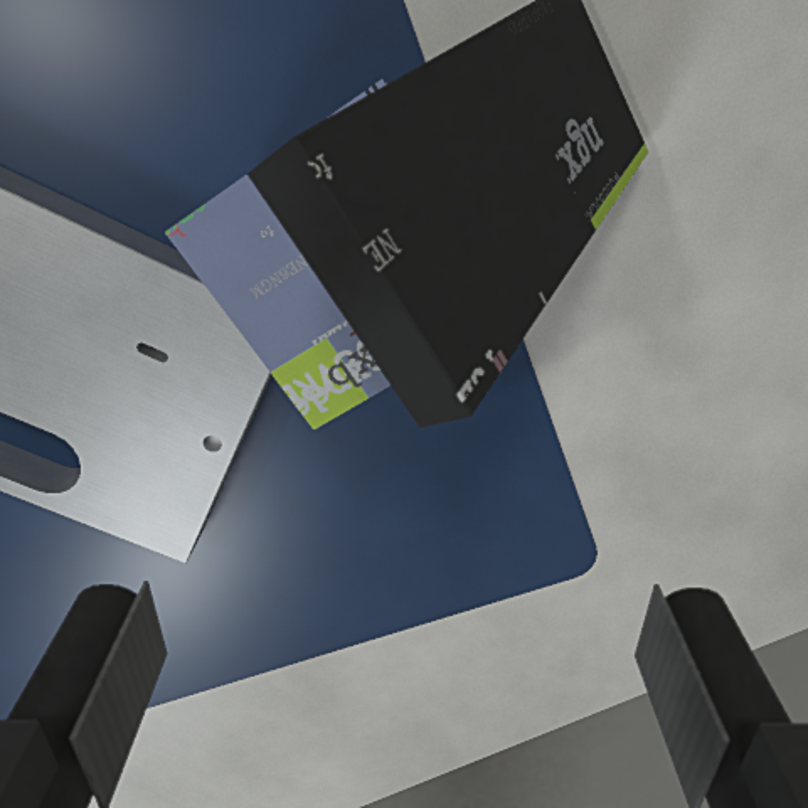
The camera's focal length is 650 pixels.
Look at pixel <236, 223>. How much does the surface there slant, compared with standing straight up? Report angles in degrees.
90 degrees
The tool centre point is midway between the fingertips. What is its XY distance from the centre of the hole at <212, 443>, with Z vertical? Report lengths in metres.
0.09 m
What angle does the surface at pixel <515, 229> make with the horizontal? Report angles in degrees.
57 degrees
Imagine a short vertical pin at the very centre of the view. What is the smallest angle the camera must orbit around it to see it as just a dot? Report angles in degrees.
24 degrees
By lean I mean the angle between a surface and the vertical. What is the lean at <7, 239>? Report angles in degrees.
90 degrees
